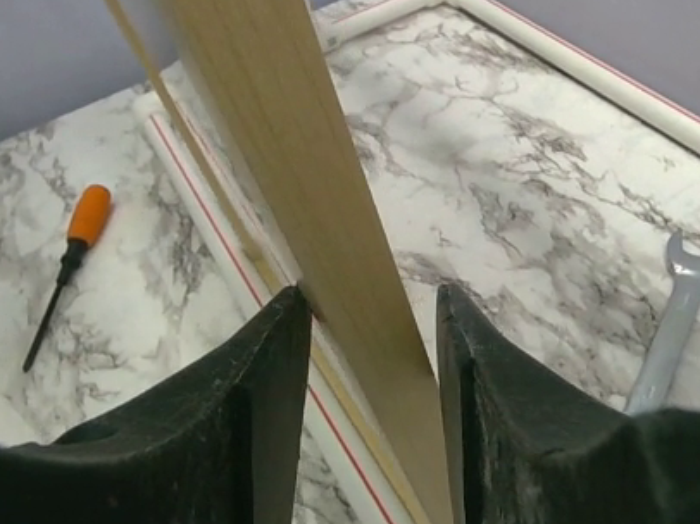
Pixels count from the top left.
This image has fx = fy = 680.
Question: Depth comparison between the wrench near x=678, y=311 and the spot at pixel x=371, y=250: which is farther?
Answer: The wrench near x=678, y=311, by depth.

Question: Depth comparison between the spot at pixel x=487, y=145 and the spot at pixel x=492, y=42: which is farther?
Answer: The spot at pixel x=492, y=42, by depth.

Question: Depth comparison between the spot at pixel x=342, y=23 and the spot at pixel x=573, y=149: which is farther?
Answer: The spot at pixel x=342, y=23, by depth.

Question: Depth comparison between the spot at pixel x=181, y=305 and the spot at pixel x=375, y=316: which is farther?
Answer: The spot at pixel x=181, y=305, by depth.

Question: Calculate the distance from the wrench near x=678, y=311 to the spot at pixel x=181, y=305.
Answer: My estimate is 36.7 centimetres.

Question: Distance from the spot at pixel x=375, y=316 to the spot at pixel x=573, y=149?
Answer: 48.9 centimetres or so.

Question: Estimate how far the spot at pixel x=371, y=250 lies from the spot at pixel x=342, y=23 in the physical scene.
Answer: It's about 68.1 centimetres.

